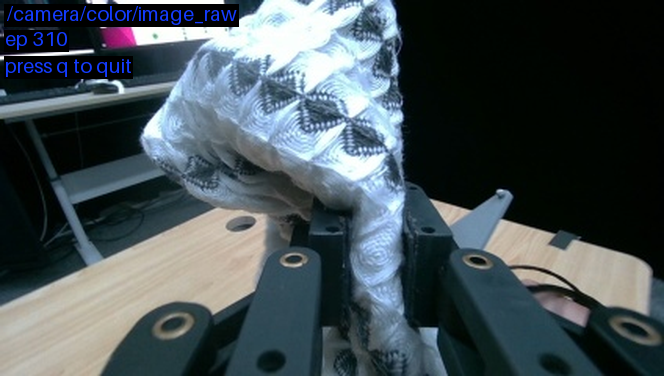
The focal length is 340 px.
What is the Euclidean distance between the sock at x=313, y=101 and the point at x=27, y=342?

47.4 cm

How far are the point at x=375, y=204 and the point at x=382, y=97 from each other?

3.1 cm

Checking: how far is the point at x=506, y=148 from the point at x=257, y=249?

55.2 cm

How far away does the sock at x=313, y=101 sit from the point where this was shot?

8.0 cm

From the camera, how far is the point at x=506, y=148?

71.3 cm

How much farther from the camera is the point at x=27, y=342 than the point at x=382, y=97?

27.6 cm

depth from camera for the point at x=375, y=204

8.0 cm

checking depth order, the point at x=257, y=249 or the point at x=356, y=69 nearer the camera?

the point at x=356, y=69

